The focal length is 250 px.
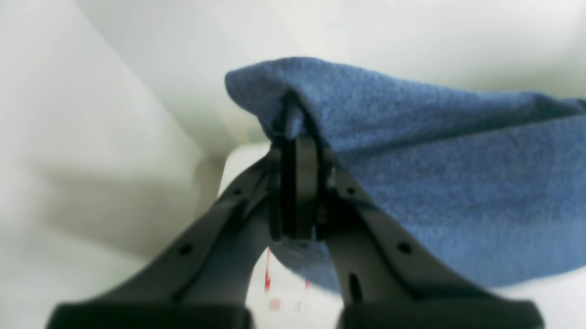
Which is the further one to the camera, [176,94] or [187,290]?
[176,94]

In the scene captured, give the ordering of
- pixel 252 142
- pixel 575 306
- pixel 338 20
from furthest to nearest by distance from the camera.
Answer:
pixel 252 142, pixel 338 20, pixel 575 306

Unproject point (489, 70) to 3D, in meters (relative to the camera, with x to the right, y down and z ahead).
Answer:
(0.408, -0.206, 0.525)

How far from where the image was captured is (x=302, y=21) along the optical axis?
1.469ft

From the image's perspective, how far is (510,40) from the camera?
0.478 metres

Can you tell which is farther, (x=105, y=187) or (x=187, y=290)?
(x=105, y=187)

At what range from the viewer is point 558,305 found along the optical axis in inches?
12.09

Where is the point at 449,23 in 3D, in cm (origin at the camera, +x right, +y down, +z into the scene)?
(27.9, -26.4, 45.4)

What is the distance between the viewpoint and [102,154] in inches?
17.77

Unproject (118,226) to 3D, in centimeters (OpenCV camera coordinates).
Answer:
(-34.1, 11.3, 47.0)

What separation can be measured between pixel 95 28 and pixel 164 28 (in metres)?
0.125

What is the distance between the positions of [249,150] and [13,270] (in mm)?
463

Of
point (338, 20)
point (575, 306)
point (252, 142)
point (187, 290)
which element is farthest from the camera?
point (252, 142)

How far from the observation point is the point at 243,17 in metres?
0.441

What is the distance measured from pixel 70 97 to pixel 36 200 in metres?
0.172

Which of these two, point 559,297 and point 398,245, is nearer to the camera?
point 398,245

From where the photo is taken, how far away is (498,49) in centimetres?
49.2

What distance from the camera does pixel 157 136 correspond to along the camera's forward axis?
56.3 centimetres

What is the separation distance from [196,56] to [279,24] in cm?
18.0

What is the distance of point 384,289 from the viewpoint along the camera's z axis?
0.061m

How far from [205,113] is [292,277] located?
430 millimetres

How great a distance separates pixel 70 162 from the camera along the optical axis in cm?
40.4

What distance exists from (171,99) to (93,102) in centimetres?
15.8
